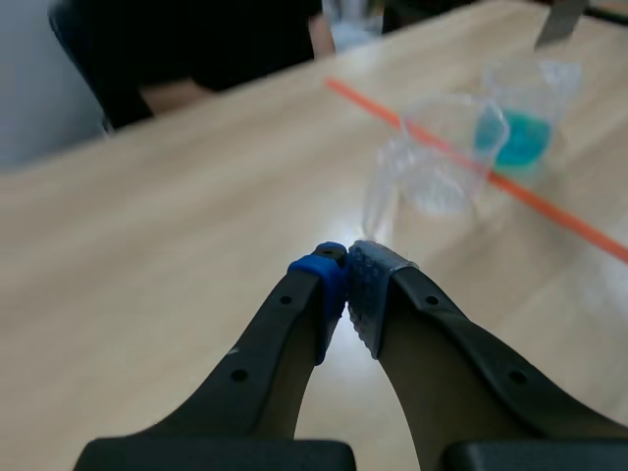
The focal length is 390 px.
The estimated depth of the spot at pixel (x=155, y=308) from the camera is 32 cm.
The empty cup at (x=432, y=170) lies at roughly 33 cm from the camera.
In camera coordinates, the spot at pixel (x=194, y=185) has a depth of 43 cm.
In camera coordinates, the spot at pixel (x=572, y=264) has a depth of 34 cm.
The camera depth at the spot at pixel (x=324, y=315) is 9 cm.
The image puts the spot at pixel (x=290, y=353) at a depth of 7 cm.
